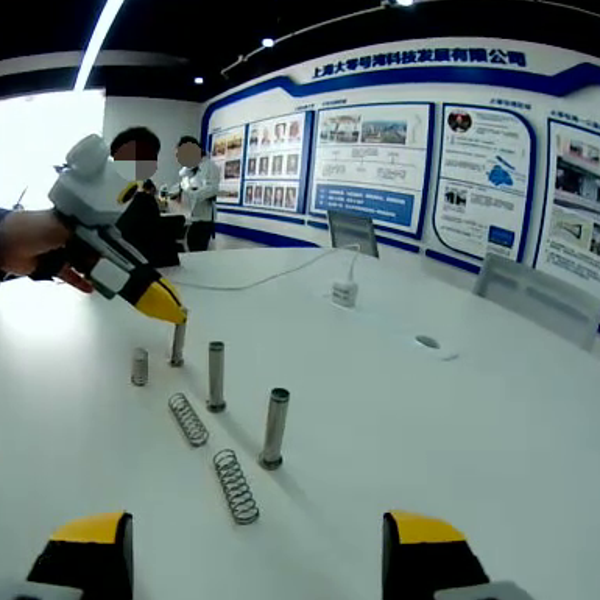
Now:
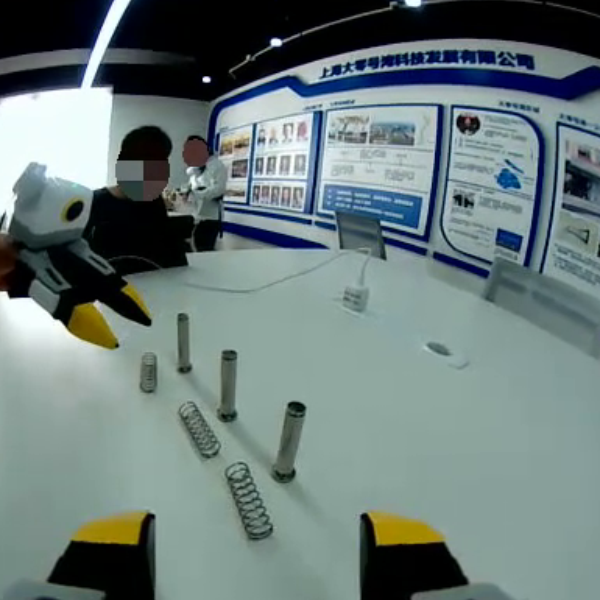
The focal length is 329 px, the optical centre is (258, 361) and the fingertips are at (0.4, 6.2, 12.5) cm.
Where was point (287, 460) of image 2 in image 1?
[273, 447]
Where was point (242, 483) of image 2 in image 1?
[229, 470]
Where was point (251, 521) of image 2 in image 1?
[238, 506]
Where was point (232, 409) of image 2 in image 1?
[221, 399]
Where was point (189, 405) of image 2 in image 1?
[178, 397]
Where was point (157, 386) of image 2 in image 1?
[148, 379]
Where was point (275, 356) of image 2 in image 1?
[265, 350]
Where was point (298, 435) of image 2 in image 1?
[283, 421]
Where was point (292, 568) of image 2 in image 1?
[278, 554]
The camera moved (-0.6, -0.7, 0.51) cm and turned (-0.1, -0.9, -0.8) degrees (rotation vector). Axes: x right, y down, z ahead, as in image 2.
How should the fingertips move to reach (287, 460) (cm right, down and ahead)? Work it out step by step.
Same point in image 1: (273, 447)
Lens distortion: too large to triangulate
Estimated depth ≈ 20.1 cm
Right of the camera ≈ 1.9 cm
Down from the camera ≈ 6.3 cm
Offset = (right, down, depth) − fingertips = (1.9, 6.3, 20.1) − (0.4, 6.2, 12.5) = (1.5, 0.1, 7.6) cm
Between the fingers? no
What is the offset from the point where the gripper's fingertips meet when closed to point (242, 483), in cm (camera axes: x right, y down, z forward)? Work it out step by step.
Same point in image 1: (229, 470)
Lens distortion: too large to triangulate
Estimated depth ≈ 19.0 cm
Right of the camera ≈ -1.0 cm
Down from the camera ≈ 7.4 cm
Offset = (right, down, depth) − fingertips = (-1.0, 7.4, 19.0) − (0.4, 6.2, 12.5) = (-1.4, 1.2, 6.5) cm
Between the fingers? no
